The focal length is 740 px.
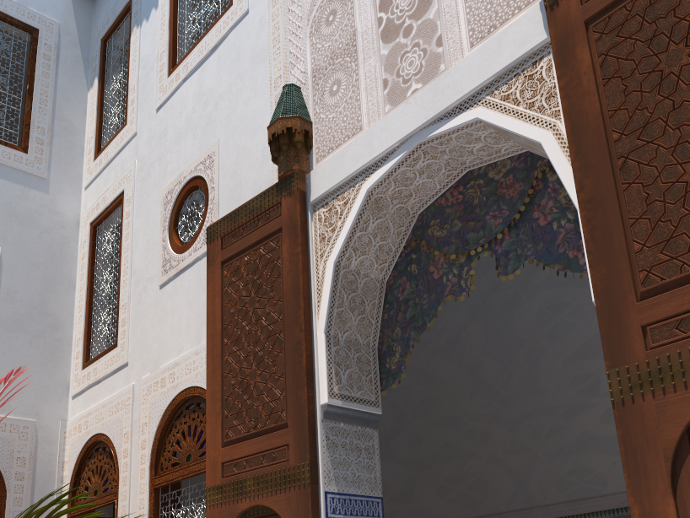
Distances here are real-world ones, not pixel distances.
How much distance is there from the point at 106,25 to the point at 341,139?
3.12 metres

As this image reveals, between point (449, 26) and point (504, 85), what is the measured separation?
1.25 feet

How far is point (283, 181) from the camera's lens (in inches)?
116

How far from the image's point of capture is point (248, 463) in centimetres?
260

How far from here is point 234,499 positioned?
2587 mm

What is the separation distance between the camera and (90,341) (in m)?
4.32

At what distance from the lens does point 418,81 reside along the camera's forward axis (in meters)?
2.60

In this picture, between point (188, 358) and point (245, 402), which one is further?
point (188, 358)

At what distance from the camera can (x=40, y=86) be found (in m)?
5.05

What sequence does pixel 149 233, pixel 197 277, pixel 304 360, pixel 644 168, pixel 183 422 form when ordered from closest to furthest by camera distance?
pixel 644 168 → pixel 304 360 → pixel 183 422 → pixel 197 277 → pixel 149 233

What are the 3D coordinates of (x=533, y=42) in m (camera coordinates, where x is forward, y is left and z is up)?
(2.24, -0.53, 0.60)

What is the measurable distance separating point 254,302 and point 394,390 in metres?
2.89

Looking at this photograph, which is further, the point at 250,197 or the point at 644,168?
the point at 250,197

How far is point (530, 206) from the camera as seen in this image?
96.8 inches

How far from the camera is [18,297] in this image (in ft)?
14.2

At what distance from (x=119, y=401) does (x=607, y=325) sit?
276 cm

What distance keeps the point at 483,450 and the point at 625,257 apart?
3.27m

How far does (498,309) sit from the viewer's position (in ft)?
16.5

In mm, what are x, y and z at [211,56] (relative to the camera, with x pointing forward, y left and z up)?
(3922, 671, 997)

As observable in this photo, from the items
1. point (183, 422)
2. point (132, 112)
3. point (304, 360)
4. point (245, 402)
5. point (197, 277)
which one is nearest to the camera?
point (304, 360)

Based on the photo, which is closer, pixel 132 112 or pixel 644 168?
pixel 644 168

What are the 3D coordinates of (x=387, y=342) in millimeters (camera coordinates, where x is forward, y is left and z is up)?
(2775, -160, -314)

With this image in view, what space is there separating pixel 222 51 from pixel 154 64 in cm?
82
